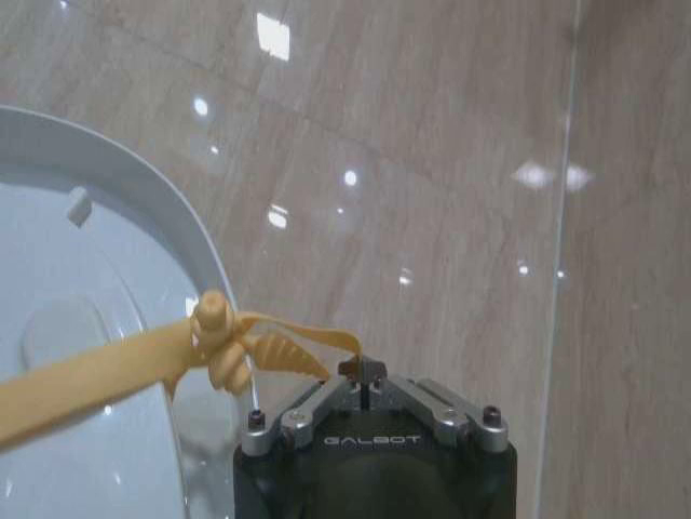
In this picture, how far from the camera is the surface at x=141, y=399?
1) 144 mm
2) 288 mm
1

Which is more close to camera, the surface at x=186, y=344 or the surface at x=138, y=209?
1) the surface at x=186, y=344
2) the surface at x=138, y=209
1

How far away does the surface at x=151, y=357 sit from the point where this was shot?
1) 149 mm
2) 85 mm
1

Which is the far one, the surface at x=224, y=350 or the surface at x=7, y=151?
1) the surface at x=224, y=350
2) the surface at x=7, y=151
2

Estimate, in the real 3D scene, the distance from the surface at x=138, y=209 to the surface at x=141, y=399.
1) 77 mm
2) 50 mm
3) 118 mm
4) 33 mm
3

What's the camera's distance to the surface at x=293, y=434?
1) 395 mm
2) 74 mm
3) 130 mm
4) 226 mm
3

